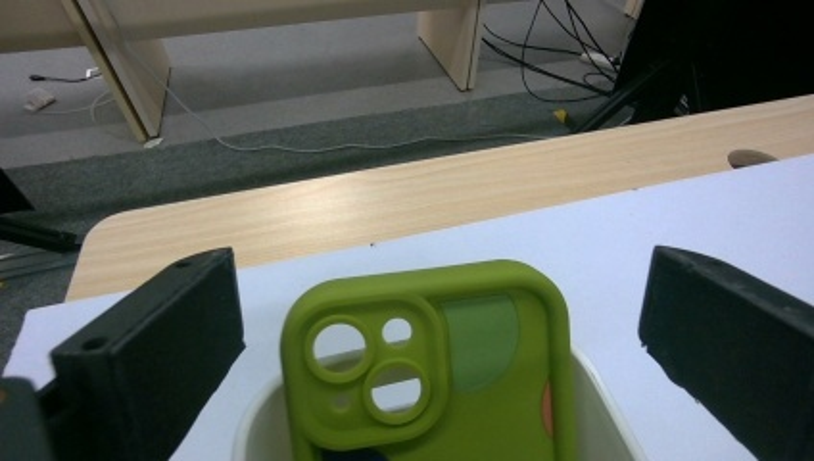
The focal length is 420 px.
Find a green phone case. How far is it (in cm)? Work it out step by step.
Position in the image: (432, 375)
Edge pixels: (281, 360), (573, 360)
Size in the image = 573 − 281 = 292 px
Physical size ≈ 7.7 cm
Depth = focal length × physical size ÷ size in the image = 420 × 7.7 ÷ 292 = 11.1 cm
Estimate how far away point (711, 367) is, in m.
0.076
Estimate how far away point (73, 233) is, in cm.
117.7
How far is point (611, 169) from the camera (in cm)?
36.2
